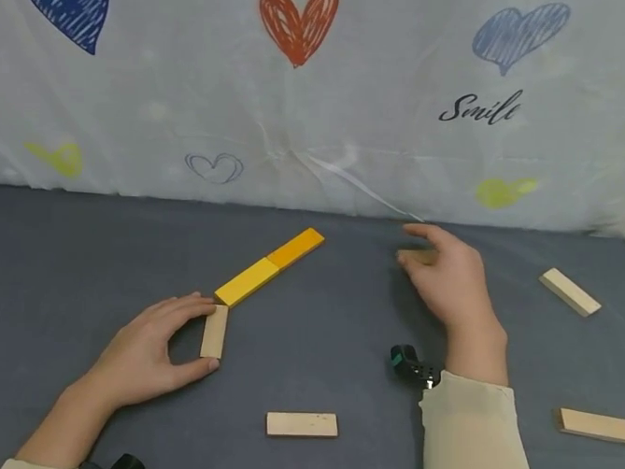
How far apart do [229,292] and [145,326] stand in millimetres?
124

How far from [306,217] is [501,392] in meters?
0.355

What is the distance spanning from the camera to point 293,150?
1.771 feet

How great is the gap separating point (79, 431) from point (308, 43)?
46.5 cm

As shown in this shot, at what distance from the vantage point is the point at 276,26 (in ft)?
1.325

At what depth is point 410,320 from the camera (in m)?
0.586

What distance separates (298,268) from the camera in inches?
23.59

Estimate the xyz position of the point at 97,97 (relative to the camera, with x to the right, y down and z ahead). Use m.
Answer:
(-0.239, -0.170, 0.470)

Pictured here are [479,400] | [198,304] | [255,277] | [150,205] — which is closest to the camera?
[479,400]

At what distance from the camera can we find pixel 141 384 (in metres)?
0.430

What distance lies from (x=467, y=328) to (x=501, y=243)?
0.823ft

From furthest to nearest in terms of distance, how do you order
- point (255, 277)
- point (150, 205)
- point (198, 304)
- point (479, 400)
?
point (150, 205) > point (255, 277) > point (198, 304) > point (479, 400)

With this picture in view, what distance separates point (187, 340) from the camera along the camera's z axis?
0.493 m

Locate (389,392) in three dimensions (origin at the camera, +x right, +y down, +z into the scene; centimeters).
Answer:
(8.6, 20.1, 51.9)

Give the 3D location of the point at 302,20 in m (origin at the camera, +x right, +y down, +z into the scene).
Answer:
(-0.010, -0.213, 0.405)

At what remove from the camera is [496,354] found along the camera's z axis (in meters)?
0.474

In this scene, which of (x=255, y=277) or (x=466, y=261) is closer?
(x=466, y=261)

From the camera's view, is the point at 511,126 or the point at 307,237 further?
the point at 307,237

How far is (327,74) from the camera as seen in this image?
468mm

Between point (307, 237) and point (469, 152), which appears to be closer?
point (469, 152)

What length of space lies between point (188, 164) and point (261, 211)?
13.5cm

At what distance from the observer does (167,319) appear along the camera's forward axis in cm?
47.8

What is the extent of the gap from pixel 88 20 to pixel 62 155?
22.8cm
